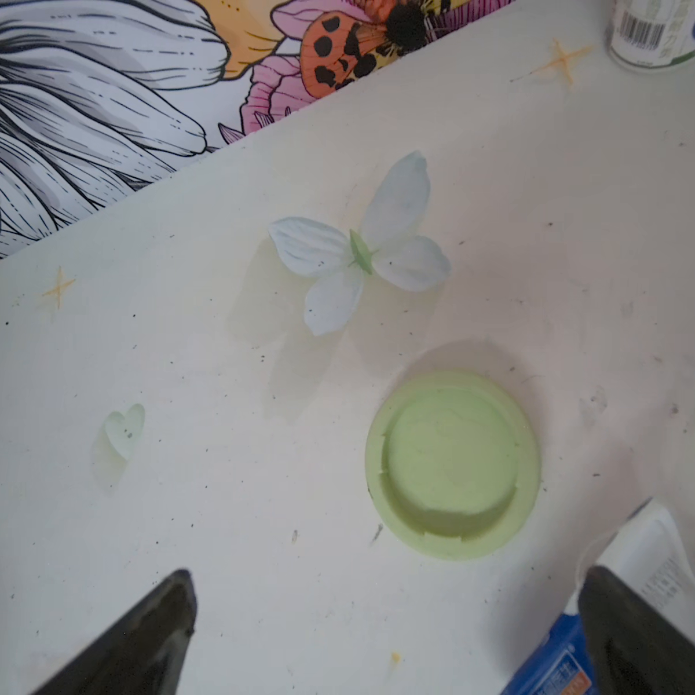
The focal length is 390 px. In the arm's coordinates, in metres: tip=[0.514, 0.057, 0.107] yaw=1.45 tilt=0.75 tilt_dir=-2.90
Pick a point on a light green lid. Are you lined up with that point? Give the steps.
Light green lid: at (453, 464)
Spot straight below the gripper: (451, 526)
Error right in the image ≈ 0.002 m
Error up in the image ≈ 0.026 m
Image right, in the arm's axes = (cos(yaw), sin(yaw)) = (cos(1.45), sin(1.45)) = (0.121, 0.993)
Image up, in the arm's axes = (-sin(yaw), cos(yaw)) = (-0.993, 0.121)
Move = error right * image right + error up * image up = 0.002 * (0.121, 0.993) + 0.026 * (-0.993, 0.121) = (-0.026, 0.005) m
Goal = tip + move = (0.514, 0.057) + (-0.026, 0.005) = (0.488, 0.062) m
Distance to move = sqrt((-0.026)^2 + 0.005^2) = 0.026 m
Lined up (within 0.02 m)? 0.026 >= 0.02, so no
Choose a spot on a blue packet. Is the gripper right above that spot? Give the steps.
Blue packet: at (551, 661)
Spot straight below the gripper: (451, 526)
Error right in the image ≈ 0.039 m
Error up in the image ≈ -0.038 m
Image right, in the arm's axes = (cos(yaw), sin(yaw)) = (cos(1.45), sin(1.45)) = (0.121, 0.993)
Image up, in the arm's axes = (-sin(yaw), cos(yaw)) = (-0.993, 0.121)
Move = error right * image right + error up * image up = 0.039 * (0.121, 0.993) + (-0.038) * (-0.993, 0.121) = (0.042, 0.034) m
Goal = tip + move = (0.514, 0.057) + (0.042, 0.034) = (0.556, 0.091) m
Distance to move = sqrt(0.042^2 + 0.034^2) = 0.054 m
Lined up (within 0.02 m)? 0.054 >= 0.02, so no
